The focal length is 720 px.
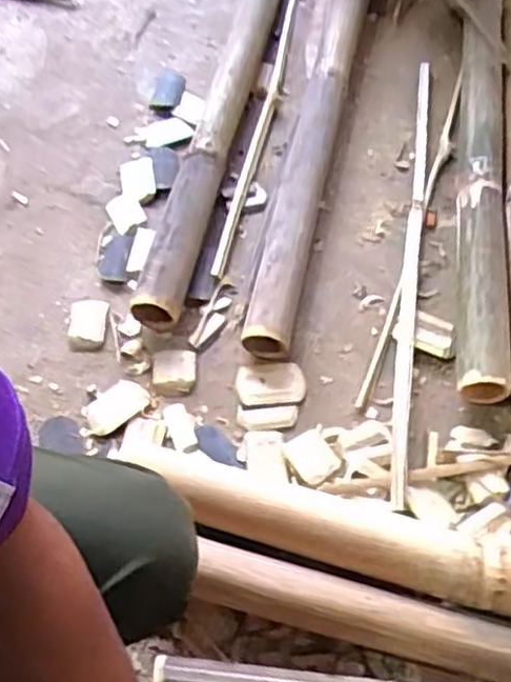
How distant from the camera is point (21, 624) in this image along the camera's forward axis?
350mm

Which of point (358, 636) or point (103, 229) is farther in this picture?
point (103, 229)

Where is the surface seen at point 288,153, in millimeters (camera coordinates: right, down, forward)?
(40, -226, 873)

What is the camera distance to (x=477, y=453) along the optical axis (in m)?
0.689

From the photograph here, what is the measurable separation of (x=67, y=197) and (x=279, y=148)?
0.263 m

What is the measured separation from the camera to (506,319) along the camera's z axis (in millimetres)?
707

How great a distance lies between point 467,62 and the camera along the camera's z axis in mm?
870

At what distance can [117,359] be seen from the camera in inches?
29.06

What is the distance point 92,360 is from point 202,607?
0.275 metres

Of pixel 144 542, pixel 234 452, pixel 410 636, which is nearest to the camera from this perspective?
pixel 144 542

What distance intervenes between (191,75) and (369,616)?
2.264ft

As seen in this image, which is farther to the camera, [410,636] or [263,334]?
[263,334]

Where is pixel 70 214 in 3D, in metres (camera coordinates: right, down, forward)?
(-0.215, -0.148, 0.835)

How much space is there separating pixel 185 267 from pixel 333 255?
17.1 cm

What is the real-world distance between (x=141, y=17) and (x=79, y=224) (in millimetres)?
363

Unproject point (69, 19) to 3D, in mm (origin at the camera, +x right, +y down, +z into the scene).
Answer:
(-253, -438, 981)

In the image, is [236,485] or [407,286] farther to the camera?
[407,286]

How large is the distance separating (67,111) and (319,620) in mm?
677

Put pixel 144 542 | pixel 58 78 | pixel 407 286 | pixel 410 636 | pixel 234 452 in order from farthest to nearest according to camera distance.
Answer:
pixel 58 78 > pixel 407 286 > pixel 234 452 > pixel 410 636 > pixel 144 542

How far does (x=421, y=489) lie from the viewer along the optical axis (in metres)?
0.671

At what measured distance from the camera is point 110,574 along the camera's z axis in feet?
1.347

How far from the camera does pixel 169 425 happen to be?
707mm

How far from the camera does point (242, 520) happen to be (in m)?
0.600
